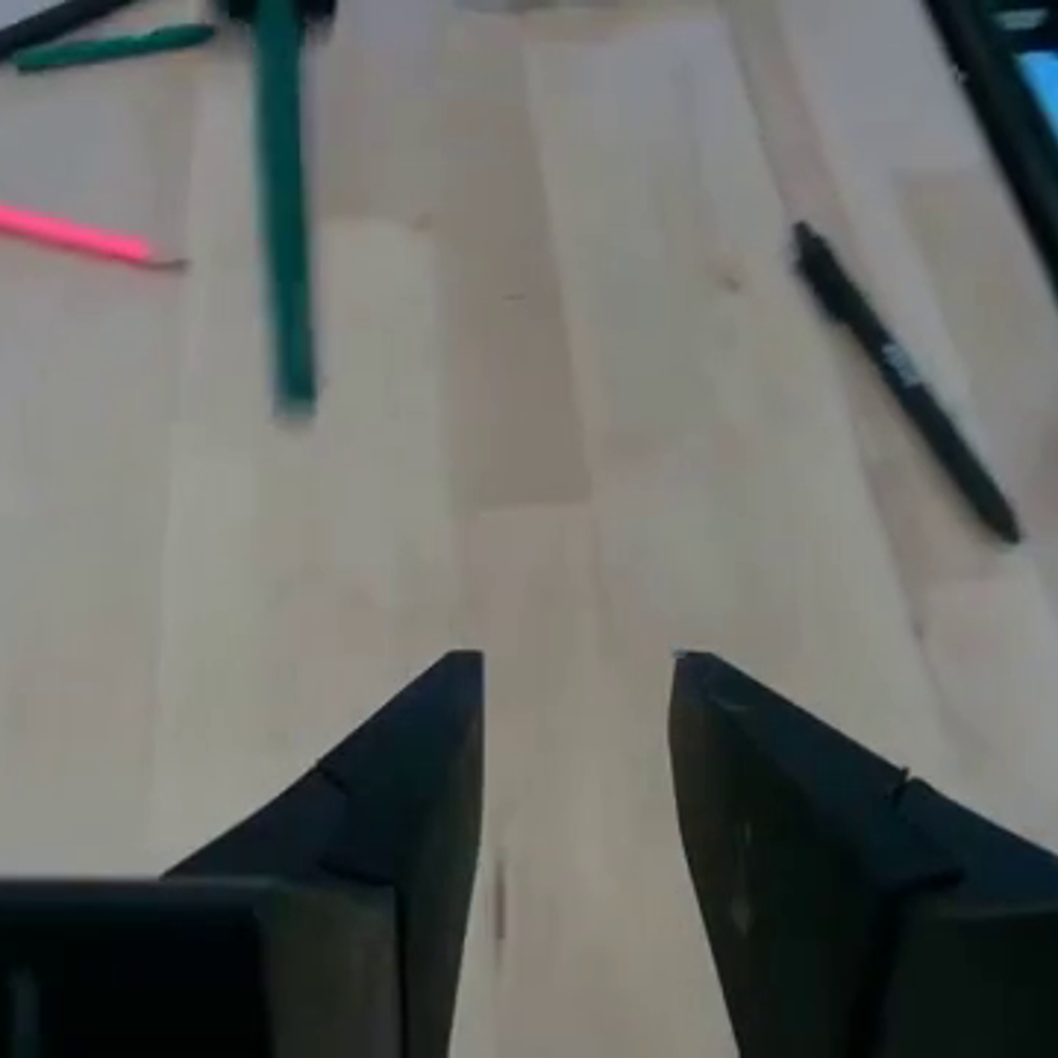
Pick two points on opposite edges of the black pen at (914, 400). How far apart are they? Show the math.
Physical size ≈ 14.1 cm
Edges: (795, 234), (1015, 539)
Size in the image = sqrt((1015 - 795)^2 + (539 - 234)^2) = 376 px
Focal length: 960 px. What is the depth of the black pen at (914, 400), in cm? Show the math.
Distance = focal length * physical size / size in the image = 960 * 14.1 / 376 = 36.0 cm
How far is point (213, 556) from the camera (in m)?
0.312
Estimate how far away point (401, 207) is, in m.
0.382
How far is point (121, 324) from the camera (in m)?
0.354
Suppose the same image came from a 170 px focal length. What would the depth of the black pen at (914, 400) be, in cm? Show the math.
Distance = focal length * physical size / size in the image = 170 * 14.1 / 376 = 6.4 cm
